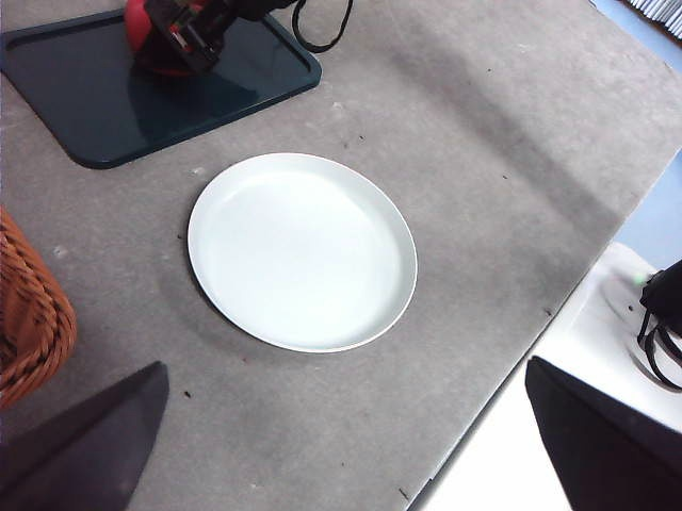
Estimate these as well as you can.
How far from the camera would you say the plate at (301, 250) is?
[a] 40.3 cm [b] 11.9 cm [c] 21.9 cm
a
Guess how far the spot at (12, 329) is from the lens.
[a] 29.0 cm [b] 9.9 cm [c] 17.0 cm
a
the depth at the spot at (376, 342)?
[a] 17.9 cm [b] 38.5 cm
b
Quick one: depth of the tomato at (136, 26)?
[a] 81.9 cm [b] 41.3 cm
b
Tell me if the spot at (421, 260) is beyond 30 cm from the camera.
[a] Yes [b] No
a
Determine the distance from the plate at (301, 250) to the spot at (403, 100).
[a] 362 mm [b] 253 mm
b
